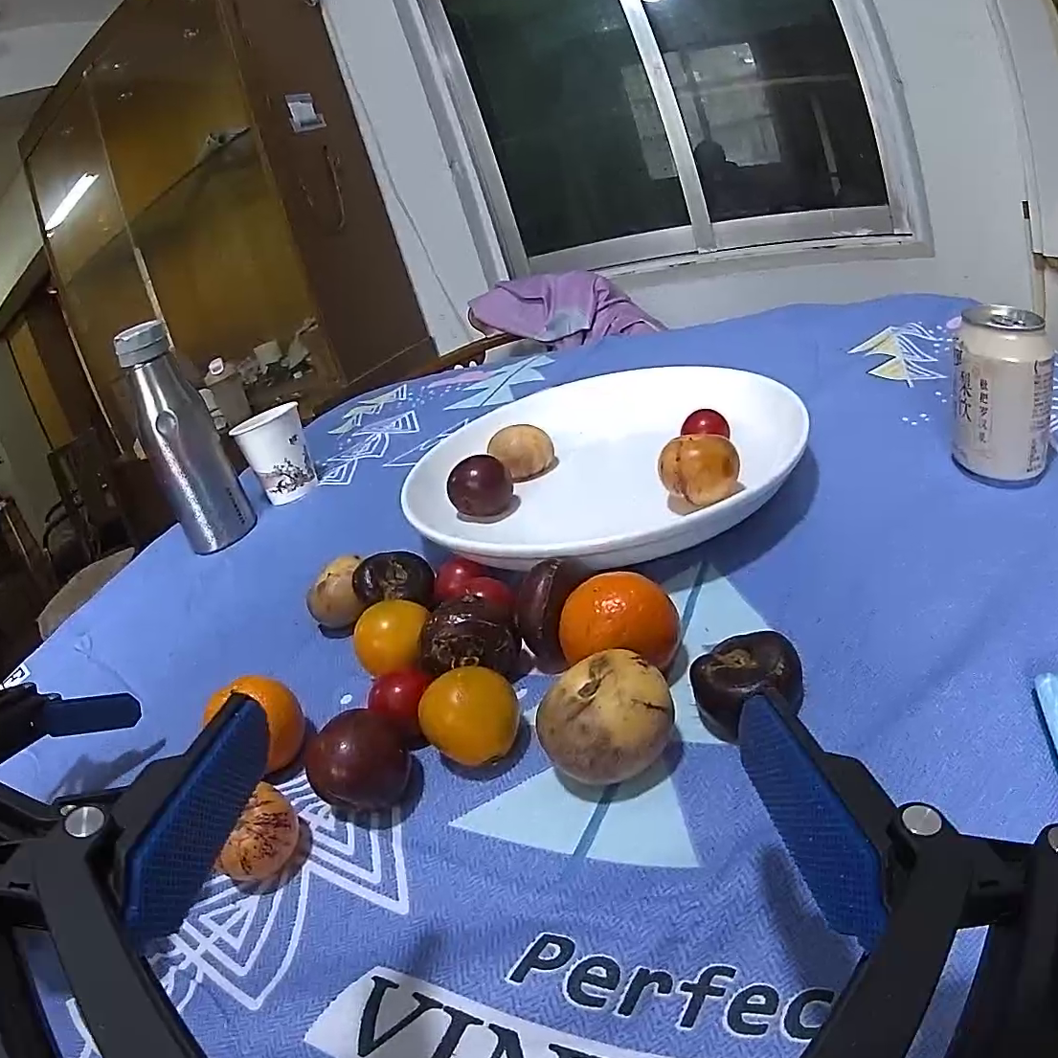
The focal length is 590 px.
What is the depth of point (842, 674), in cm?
19.3
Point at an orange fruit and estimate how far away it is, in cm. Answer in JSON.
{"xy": [617, 611], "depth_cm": 21.2}
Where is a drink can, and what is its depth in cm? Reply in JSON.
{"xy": [1000, 451], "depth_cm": 23.5}
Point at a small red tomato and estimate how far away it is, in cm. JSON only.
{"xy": [712, 416], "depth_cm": 34.5}
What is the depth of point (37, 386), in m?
3.244
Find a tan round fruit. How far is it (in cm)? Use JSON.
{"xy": [606, 718], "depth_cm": 17.5}
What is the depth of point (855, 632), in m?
0.208
